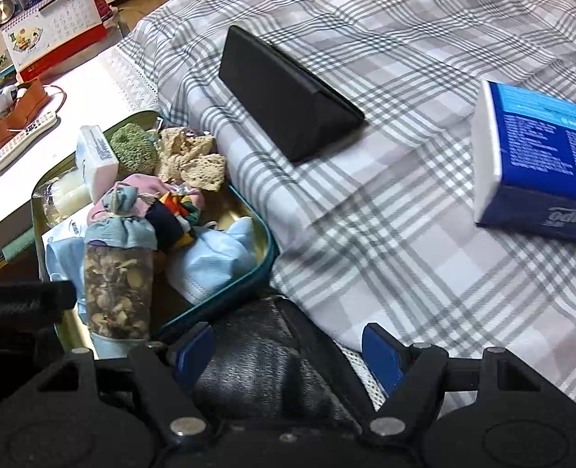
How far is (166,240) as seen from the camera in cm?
24.5

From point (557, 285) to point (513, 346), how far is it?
5.6cm

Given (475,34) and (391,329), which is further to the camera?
(475,34)

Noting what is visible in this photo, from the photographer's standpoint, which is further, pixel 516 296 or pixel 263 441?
pixel 516 296

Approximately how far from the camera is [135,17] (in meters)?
0.86

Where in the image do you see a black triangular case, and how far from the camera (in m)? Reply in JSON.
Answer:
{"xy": [286, 95], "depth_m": 0.245}

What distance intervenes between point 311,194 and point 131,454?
217 mm

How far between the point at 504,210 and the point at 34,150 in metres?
0.67

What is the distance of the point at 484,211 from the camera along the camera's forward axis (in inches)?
7.41

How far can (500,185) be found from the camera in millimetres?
162

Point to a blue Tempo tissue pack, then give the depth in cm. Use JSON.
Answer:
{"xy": [564, 164], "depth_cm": 14.9}

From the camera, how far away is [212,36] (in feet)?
1.26

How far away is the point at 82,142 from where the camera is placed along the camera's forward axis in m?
0.30

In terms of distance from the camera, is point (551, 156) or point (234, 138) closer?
point (551, 156)

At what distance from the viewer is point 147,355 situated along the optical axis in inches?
3.33

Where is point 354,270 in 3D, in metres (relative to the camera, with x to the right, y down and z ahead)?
(0.045, 0.024, 0.224)

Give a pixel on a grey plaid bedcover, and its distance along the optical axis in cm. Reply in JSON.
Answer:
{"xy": [394, 201], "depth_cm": 23.0}

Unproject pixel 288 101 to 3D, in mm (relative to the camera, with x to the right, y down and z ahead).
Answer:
(0, -101, 245)

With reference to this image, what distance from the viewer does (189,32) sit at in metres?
0.42

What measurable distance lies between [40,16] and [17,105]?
0.25 m
